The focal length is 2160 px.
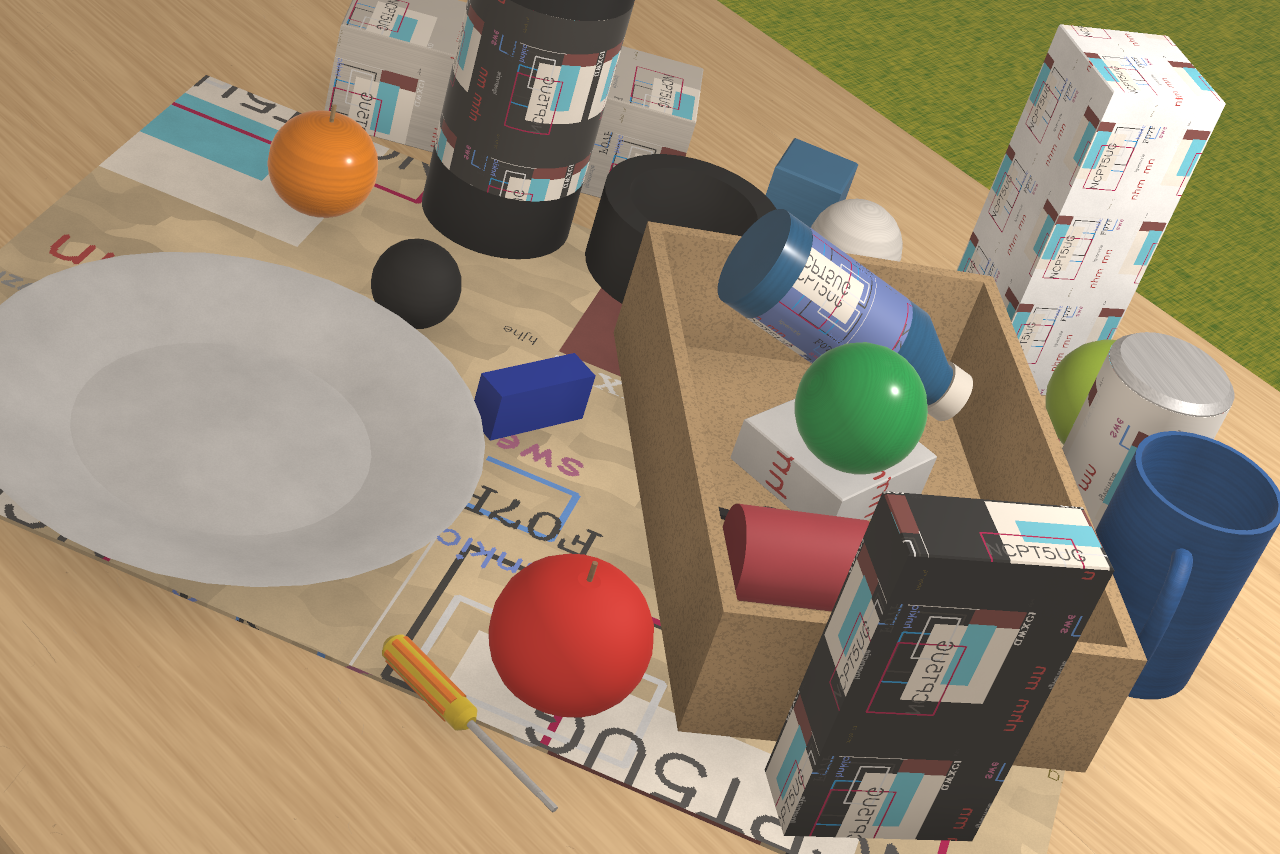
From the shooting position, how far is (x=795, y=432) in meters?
1.11

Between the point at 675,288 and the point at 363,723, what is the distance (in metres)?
0.35

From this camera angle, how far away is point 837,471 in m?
1.10

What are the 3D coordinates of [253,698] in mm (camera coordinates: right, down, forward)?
(-165, 116, 920)

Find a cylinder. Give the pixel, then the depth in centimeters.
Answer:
(790,555), 101.6 centimeters

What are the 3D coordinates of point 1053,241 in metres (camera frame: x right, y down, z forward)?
(0.226, -0.102, 1.181)

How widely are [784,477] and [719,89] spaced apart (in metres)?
0.44

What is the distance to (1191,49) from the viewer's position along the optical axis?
360.1cm

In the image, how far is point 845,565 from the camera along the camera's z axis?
40.27 inches

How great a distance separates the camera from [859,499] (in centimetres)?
109.3

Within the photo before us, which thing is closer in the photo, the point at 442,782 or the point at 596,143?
the point at 442,782

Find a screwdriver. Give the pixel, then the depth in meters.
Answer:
(447, 700), 0.928 meters

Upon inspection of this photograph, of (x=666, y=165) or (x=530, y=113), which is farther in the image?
(x=666, y=165)

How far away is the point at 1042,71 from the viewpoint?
118.9cm

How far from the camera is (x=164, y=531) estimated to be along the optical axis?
97.2 centimetres

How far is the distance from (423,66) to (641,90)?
13.0 cm

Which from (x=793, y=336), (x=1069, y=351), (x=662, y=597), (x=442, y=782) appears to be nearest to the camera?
(x=442, y=782)

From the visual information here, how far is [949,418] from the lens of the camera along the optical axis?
115.7cm

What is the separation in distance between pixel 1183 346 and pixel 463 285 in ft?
1.28
